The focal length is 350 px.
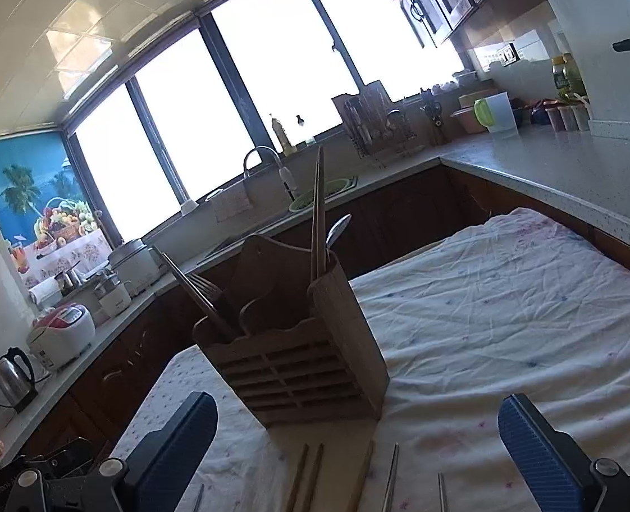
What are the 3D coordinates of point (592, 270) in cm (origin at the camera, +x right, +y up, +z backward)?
(31.1, -0.8, -30.0)

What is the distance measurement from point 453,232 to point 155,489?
1377mm

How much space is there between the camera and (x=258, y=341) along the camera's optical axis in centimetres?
29.0

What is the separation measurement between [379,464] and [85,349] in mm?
1434

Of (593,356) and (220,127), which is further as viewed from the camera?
(220,127)

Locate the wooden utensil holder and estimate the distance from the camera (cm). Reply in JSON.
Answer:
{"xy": [302, 359], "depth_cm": 28.2}

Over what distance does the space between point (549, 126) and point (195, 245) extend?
1.977 metres

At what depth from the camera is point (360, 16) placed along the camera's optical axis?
5.599 ft

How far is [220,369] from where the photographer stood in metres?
0.328

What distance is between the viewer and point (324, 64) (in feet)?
6.018

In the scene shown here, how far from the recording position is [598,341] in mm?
217

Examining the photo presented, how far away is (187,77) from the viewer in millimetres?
1953

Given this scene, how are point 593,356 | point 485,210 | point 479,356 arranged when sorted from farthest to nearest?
point 485,210 → point 479,356 → point 593,356

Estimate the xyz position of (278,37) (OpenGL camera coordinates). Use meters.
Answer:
(-0.258, 1.346, -1.812)

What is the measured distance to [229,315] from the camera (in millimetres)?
350

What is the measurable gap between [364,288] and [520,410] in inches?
18.38

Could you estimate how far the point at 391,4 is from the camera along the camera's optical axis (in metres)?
1.565

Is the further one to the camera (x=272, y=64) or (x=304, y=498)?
(x=272, y=64)
